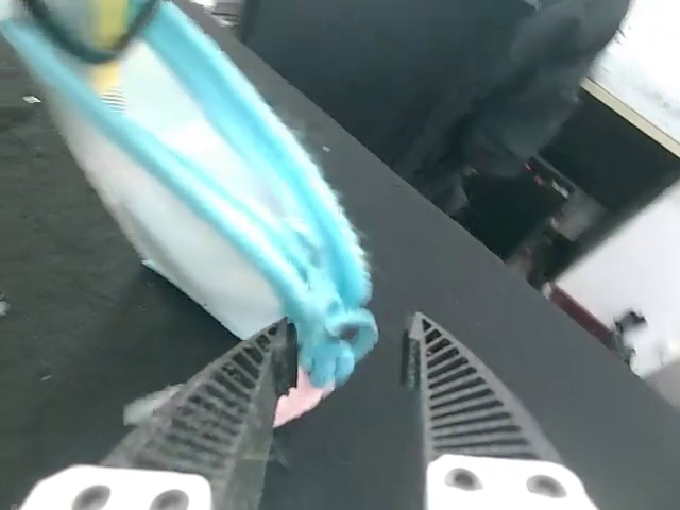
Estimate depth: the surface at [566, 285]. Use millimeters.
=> 1707
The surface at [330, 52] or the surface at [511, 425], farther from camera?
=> surface at [330, 52]
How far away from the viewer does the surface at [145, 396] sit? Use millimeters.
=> 247
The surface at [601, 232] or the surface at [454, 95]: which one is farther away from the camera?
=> surface at [601, 232]
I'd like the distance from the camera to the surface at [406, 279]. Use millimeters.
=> 384
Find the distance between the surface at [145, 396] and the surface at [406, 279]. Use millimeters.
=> 213
